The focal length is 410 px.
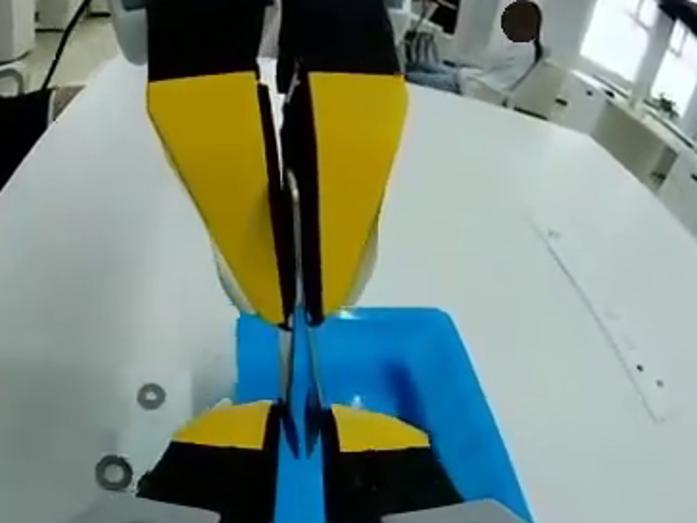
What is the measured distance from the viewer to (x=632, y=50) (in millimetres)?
3661

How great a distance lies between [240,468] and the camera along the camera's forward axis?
7.4cm

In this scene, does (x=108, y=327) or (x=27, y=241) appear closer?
(x=108, y=327)

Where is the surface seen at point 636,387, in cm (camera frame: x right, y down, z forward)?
(27.5, 12.5, 30.2)

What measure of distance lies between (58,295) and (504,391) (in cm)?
31.6

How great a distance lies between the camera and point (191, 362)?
22.4cm

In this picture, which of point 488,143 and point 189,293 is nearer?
point 189,293

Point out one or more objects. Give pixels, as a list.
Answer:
- tweezers (288,372)

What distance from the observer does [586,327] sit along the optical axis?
1.141 ft

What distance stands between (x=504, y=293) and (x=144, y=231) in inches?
12.23

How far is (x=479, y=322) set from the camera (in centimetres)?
31.8

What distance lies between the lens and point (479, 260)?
14.92 inches

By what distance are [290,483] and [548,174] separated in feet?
2.043

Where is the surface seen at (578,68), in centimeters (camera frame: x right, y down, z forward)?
(265.9, -205.9, 366.3)

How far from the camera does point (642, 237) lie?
0.558 m

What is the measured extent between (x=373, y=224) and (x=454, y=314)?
10.13 inches

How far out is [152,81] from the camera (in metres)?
0.063

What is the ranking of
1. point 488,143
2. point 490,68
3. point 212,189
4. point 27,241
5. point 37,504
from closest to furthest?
point 212,189, point 37,504, point 27,241, point 488,143, point 490,68
